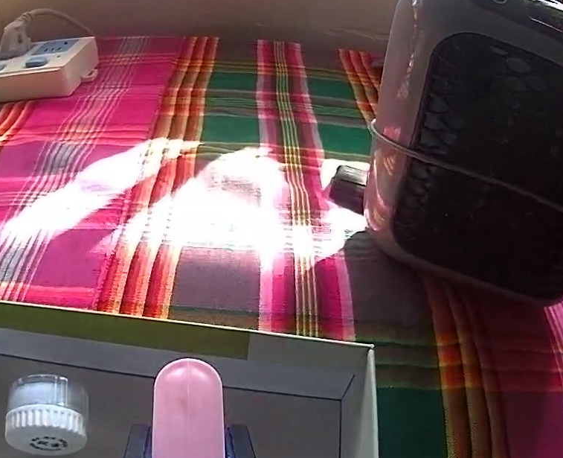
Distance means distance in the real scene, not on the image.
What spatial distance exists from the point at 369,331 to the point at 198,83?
0.783 feet

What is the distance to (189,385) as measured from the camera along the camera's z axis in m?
0.106

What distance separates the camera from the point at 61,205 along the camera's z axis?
21.7cm

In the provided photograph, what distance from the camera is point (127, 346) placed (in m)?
0.136

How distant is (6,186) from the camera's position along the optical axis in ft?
0.743

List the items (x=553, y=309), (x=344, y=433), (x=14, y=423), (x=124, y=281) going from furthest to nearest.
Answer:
(x=553, y=309) > (x=124, y=281) > (x=344, y=433) > (x=14, y=423)

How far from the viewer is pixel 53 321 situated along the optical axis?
0.131 m

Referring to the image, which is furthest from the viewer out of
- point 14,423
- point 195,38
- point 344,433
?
point 195,38

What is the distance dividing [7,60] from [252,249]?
281 millimetres

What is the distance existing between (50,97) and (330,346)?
296 millimetres

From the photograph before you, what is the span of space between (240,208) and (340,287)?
6.4 cm

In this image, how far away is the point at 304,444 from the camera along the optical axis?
139 mm

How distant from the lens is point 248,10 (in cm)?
41.3

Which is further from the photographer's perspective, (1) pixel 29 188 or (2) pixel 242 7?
(2) pixel 242 7

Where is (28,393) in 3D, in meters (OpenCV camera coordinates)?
(-0.073, 0.047, 0.113)

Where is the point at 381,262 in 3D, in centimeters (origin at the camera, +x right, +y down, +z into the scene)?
(4.7, 1.4, 21.0)

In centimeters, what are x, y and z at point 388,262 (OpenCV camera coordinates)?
(5.0, 1.4, 21.1)

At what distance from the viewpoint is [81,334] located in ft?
0.440

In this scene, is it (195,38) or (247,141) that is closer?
(247,141)

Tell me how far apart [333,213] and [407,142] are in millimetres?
73

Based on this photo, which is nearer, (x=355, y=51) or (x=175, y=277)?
(x=175, y=277)

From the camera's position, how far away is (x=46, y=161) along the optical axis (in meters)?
0.243

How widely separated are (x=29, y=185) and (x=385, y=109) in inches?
7.44
